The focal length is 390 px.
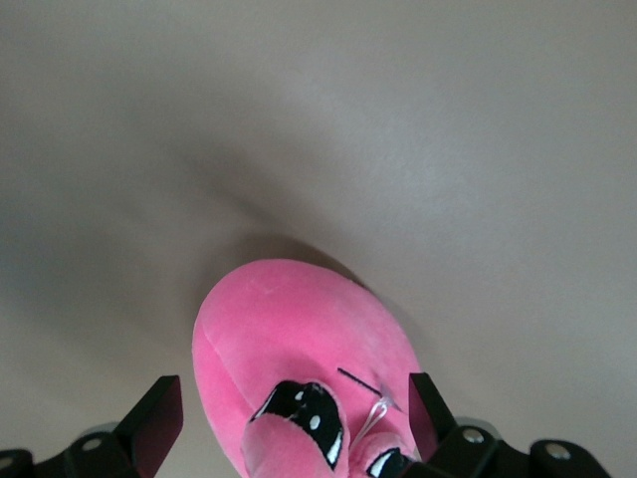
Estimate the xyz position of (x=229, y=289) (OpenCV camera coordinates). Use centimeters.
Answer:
(-6.1, 3.3, 25.9)

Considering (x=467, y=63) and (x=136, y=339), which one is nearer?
(x=467, y=63)

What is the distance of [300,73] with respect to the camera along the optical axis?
0.295 meters

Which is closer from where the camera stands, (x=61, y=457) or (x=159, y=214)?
(x=61, y=457)

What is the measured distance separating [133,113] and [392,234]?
9.11 inches

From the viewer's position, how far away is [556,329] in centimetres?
34.5

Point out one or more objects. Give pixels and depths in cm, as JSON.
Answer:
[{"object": "toy", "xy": [299, 338], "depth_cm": 21.9}]

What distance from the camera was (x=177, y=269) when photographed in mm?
336

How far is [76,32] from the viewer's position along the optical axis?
291mm

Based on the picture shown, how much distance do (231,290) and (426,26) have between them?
23.9 cm

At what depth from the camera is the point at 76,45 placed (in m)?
0.293

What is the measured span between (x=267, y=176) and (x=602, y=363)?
349 millimetres

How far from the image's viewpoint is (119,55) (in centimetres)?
29.4

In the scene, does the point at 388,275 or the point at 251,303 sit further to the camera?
the point at 388,275

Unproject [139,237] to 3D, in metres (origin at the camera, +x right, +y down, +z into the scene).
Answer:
(-0.156, -0.003, 0.330)

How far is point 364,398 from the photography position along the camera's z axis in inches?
8.50

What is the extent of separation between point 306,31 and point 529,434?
0.417m

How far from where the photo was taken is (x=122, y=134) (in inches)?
12.15
